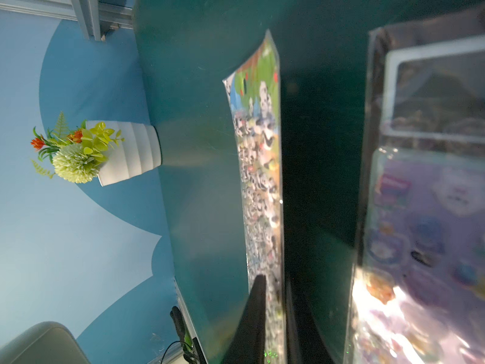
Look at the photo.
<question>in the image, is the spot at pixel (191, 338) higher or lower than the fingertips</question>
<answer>lower</answer>
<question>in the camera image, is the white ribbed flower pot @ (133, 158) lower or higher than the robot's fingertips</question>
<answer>higher</answer>
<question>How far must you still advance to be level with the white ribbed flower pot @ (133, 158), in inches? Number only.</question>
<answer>12.7</answer>
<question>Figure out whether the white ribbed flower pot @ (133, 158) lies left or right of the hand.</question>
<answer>left</answer>
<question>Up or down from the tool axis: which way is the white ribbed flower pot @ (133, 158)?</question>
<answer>down</answer>
